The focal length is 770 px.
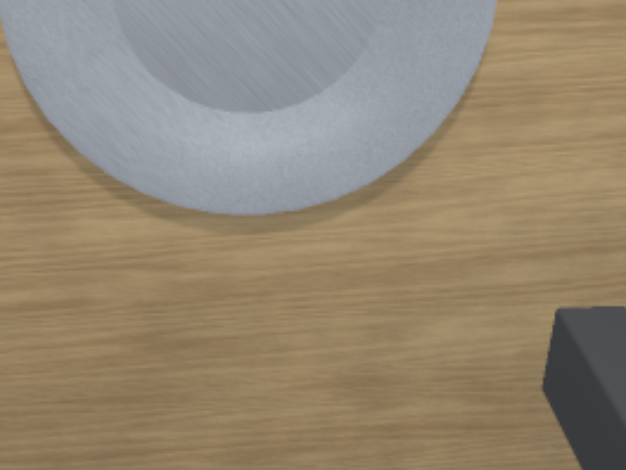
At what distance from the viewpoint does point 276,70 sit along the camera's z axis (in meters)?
0.40

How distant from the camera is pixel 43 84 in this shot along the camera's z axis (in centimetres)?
37.1

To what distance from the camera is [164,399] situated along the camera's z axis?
51.0 cm

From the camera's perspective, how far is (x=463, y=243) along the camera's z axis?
0.47 metres

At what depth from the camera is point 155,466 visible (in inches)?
21.19

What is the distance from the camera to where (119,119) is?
39.3 cm

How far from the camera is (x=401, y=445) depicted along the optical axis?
0.55 m

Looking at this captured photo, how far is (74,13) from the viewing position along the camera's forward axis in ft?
1.20
